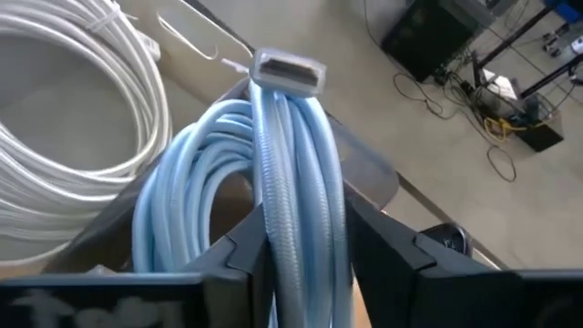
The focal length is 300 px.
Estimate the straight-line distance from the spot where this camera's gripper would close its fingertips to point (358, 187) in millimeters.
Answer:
149

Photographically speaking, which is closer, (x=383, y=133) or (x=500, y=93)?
(x=383, y=133)

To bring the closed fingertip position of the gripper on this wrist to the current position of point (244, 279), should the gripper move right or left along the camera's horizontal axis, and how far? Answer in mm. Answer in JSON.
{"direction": "left", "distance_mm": 18}

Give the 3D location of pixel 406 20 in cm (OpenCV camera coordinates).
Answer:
(101.5, -121.8, 251.5)

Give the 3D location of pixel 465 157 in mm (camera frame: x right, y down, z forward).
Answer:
(1516, -51, 2508)

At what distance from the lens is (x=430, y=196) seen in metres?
2.048

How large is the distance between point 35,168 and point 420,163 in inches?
91.33

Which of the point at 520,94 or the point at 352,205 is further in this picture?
the point at 520,94

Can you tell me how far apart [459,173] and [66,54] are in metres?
2.636

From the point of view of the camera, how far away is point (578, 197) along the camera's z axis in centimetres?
304.8

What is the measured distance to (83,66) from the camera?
22.1 centimetres

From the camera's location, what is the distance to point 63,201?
0.468ft

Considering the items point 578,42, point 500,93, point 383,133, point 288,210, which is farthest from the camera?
point 578,42

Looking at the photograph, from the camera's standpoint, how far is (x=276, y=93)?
0.096 metres

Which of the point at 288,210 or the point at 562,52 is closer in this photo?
the point at 288,210

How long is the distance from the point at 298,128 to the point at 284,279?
46 mm

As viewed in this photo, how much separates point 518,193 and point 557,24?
290.0cm

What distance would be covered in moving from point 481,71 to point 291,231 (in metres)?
3.877

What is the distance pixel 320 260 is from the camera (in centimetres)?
8.8

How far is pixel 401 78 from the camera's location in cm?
267.4

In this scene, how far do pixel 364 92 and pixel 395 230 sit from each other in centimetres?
236.3

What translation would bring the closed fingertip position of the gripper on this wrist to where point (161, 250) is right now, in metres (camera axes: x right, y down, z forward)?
(-0.063, 0.017, 0.013)

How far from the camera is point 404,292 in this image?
0.067 metres

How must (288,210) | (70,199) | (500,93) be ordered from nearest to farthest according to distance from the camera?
(288,210) → (70,199) → (500,93)

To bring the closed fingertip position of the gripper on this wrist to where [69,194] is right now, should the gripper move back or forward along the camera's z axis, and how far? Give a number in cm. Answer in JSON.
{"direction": "forward", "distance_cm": 3.2}

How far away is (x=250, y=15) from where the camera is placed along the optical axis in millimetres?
2167

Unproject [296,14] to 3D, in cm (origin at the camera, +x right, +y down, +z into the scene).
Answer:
(7.2, -123.5, 245.0)
